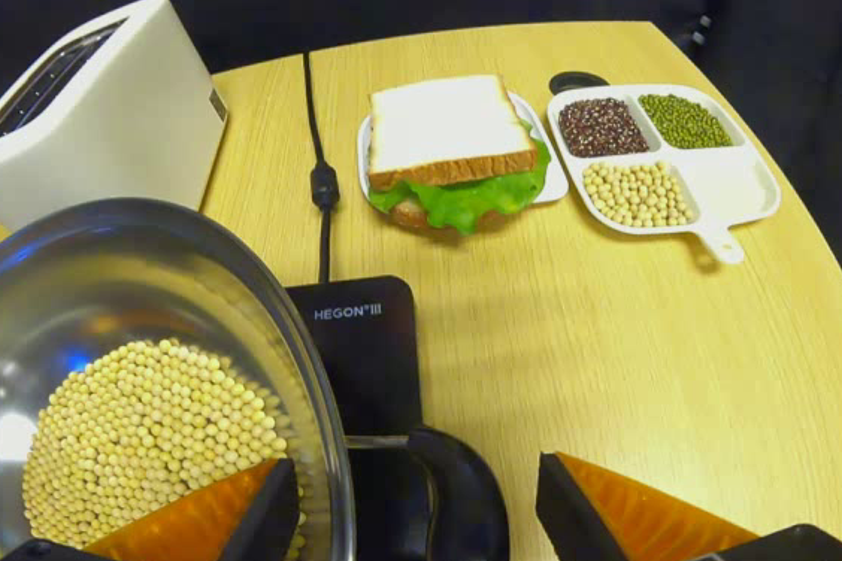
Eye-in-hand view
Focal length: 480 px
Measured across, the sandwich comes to 10.9 centimeters.
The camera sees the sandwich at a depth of 26.9 centimeters.
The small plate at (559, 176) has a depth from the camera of 29.5 centimeters.
